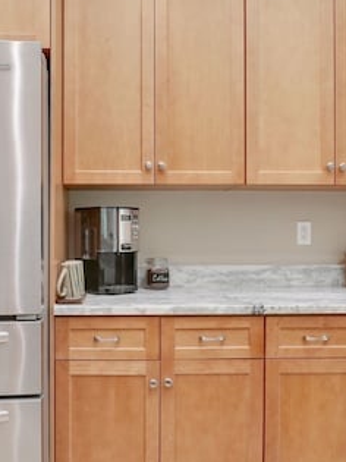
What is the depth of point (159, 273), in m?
2.740
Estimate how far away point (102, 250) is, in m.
2.520
